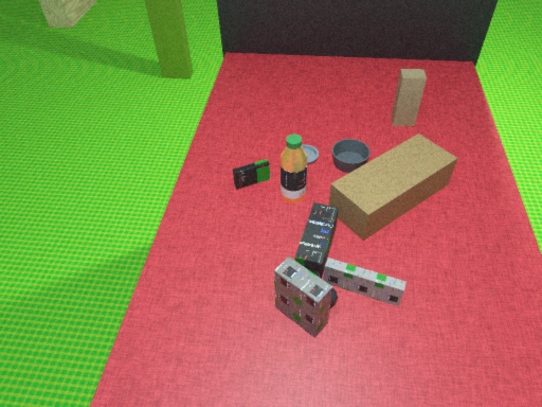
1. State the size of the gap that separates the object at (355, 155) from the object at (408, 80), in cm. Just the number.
13.8
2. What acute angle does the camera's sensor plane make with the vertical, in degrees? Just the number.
47
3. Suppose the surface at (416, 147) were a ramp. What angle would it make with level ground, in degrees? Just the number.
0
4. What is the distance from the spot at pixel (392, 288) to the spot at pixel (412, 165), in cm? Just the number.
28.4
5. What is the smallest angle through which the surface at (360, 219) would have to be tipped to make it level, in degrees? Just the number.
90
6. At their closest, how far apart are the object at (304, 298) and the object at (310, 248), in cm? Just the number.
4.0
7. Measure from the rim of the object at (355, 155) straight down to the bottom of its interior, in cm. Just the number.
3.2
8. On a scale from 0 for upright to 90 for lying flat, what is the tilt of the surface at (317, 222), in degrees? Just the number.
90
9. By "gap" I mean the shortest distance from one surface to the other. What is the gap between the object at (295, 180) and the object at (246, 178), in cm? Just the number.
4.2
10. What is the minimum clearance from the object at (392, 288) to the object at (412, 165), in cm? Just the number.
10.0
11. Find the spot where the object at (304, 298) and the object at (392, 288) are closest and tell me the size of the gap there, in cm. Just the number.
5.9
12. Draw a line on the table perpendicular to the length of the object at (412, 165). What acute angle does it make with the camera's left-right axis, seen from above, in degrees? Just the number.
55
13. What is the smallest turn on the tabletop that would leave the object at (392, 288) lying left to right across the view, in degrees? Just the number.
22
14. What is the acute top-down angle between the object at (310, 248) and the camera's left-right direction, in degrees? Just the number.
72
